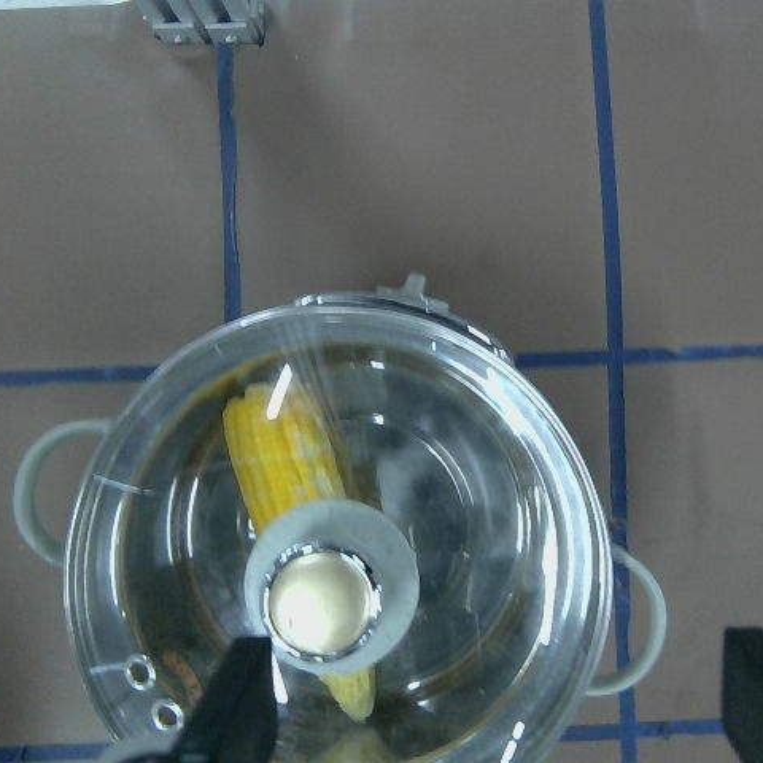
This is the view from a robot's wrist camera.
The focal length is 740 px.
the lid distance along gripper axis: 228 mm.
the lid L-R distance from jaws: Left: 66 mm.
